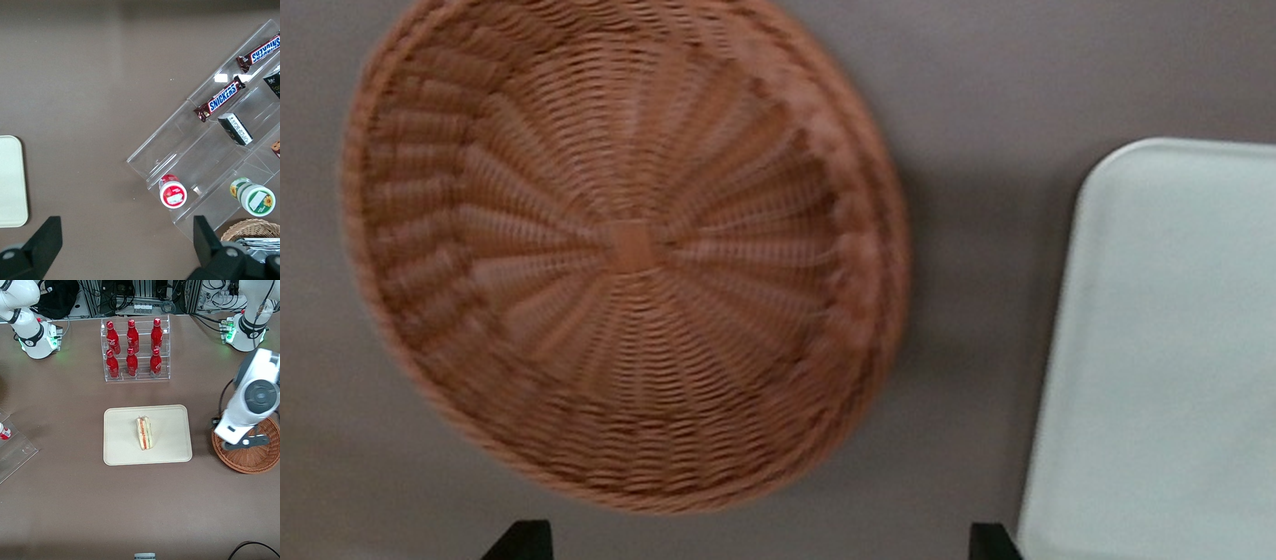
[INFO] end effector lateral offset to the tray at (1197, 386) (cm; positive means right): +21.9
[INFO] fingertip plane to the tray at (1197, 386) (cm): 21.5
